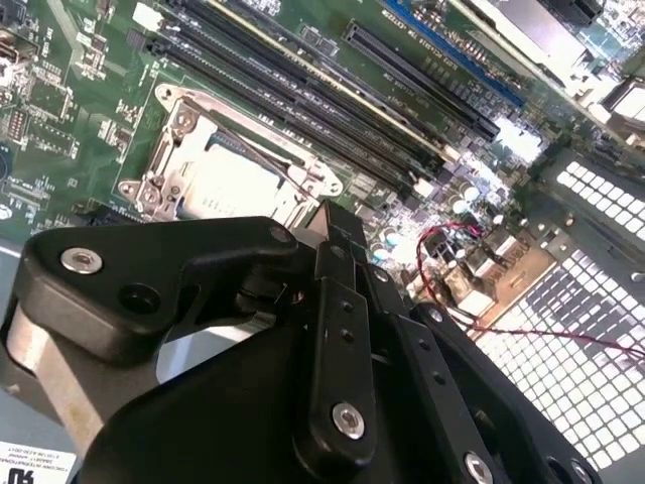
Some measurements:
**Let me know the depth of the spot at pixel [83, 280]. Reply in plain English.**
The z-distance from the camera to the spot at pixel [83, 280] is 0.065 m.

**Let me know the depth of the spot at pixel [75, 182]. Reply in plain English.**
The z-distance from the camera to the spot at pixel [75, 182] is 0.205 m.

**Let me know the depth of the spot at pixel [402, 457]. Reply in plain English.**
The z-distance from the camera to the spot at pixel [402, 457] is 0.068 m.

